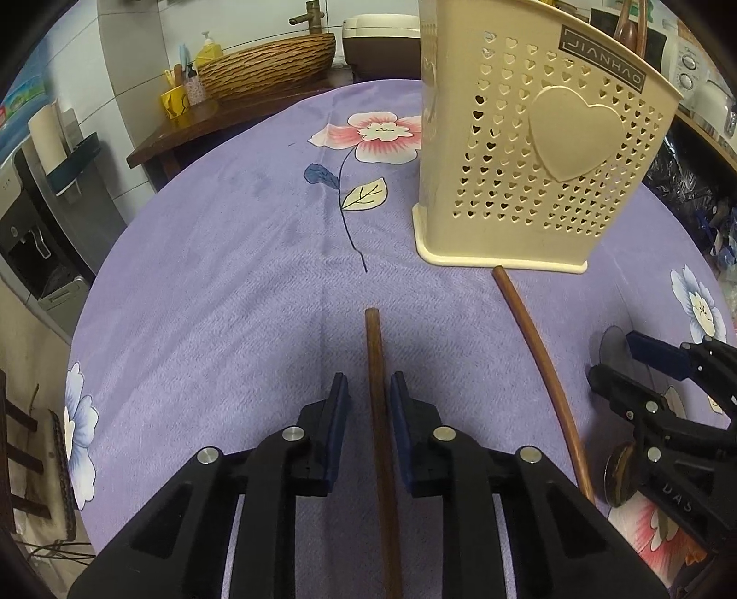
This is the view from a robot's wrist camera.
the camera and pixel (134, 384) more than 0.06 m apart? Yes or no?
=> Yes.
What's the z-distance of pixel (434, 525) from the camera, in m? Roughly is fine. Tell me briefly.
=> Pixel (434, 525) sits about 0.09 m away.
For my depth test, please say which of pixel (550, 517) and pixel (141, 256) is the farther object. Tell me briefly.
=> I think pixel (141, 256).
